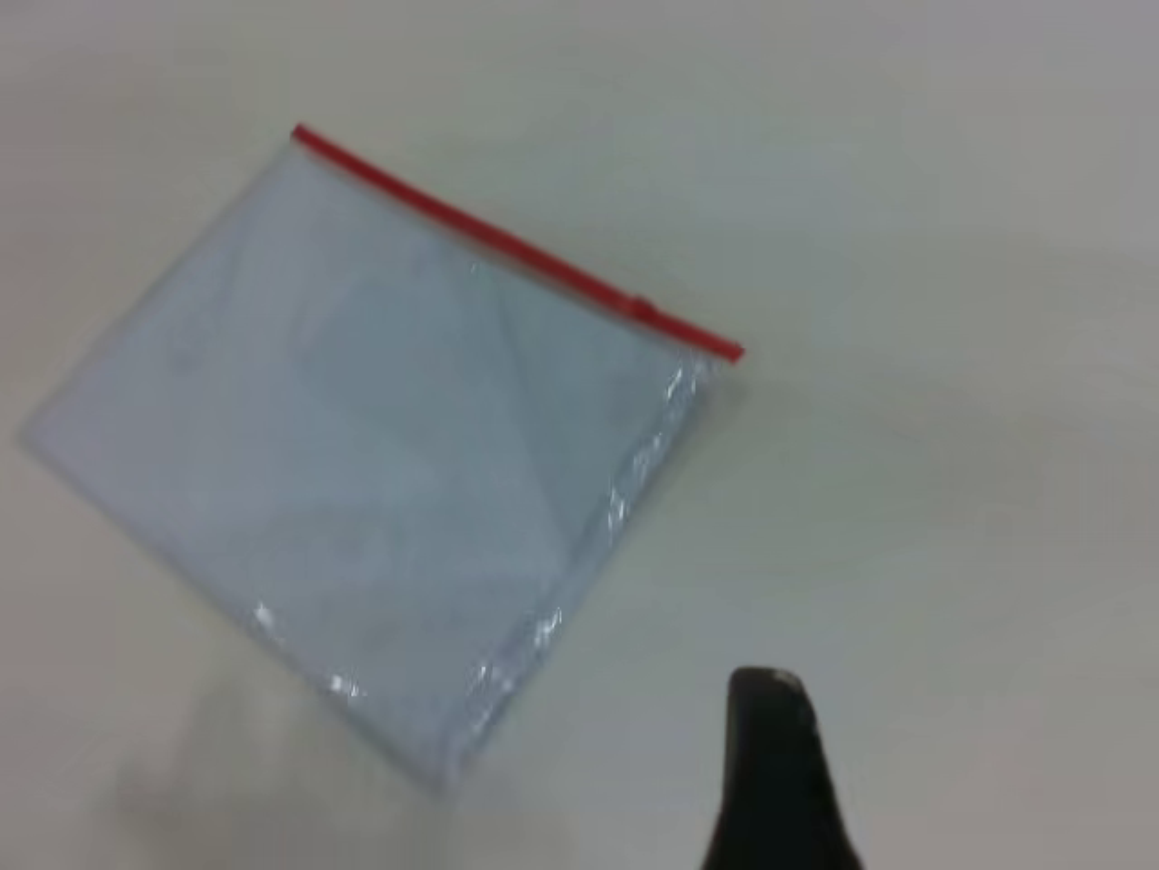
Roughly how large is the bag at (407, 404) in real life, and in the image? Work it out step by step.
True size ≈ 23.6 cm
Edge pixels: (230, 613), (540, 249)
Size in the image = √((540 − 230)² + (613 − 249)²) = 478 px
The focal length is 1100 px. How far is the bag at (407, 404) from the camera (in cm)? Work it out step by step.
Depth = focal length × true size / size in the image = 1100 × 23.6 / 478 = 54.3 cm
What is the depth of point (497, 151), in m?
0.612
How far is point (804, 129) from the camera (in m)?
0.576
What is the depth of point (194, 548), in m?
0.549
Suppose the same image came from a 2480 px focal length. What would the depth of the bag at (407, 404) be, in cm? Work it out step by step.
Depth = focal length × true size / size in the image = 2480 × 23.6 / 478 = 122.4 cm
